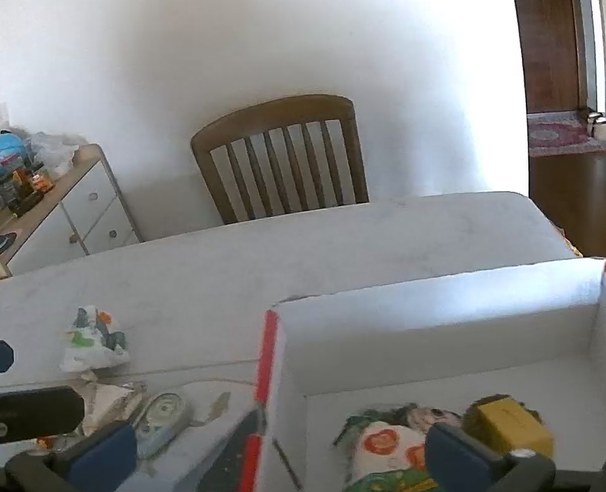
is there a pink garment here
no
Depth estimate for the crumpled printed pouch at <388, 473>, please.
25.3 centimetres
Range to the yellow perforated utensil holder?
I'd need a view that shows the yellow perforated utensil holder, and this one doesn't.
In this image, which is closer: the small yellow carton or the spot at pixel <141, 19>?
the small yellow carton
